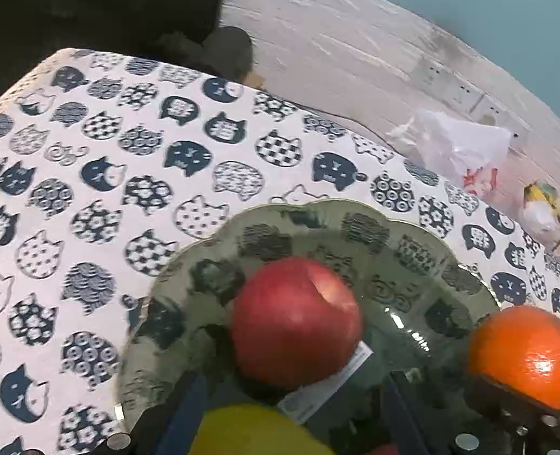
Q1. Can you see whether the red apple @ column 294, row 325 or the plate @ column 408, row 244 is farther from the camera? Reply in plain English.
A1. The plate is further away.

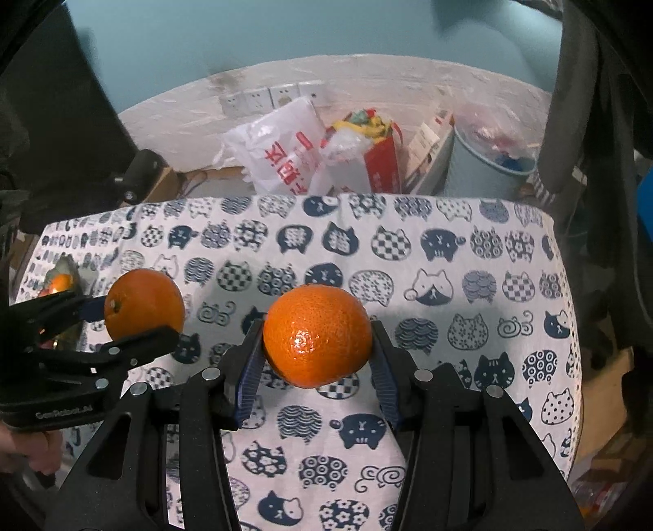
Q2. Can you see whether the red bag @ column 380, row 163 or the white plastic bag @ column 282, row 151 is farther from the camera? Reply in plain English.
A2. The white plastic bag is further away.

